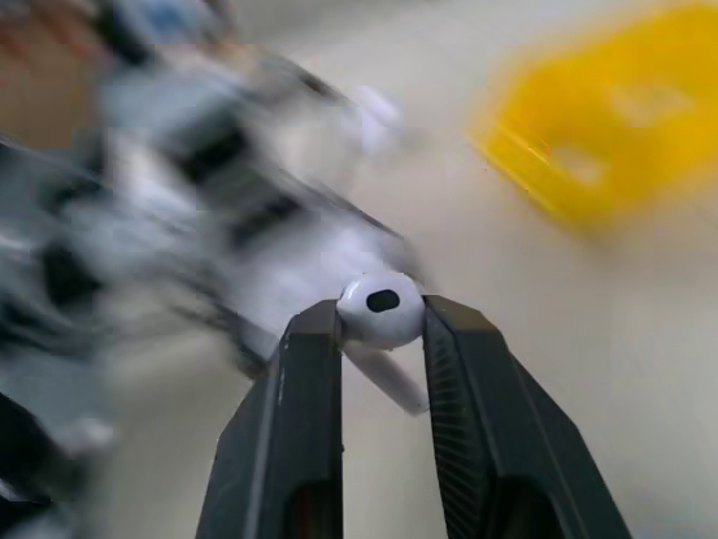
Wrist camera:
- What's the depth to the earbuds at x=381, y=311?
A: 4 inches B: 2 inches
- A
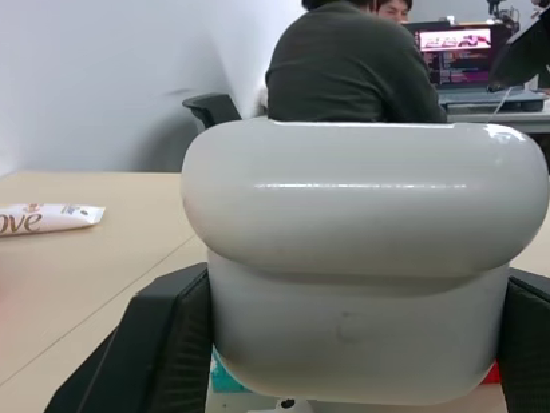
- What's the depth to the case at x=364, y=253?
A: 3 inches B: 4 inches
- A
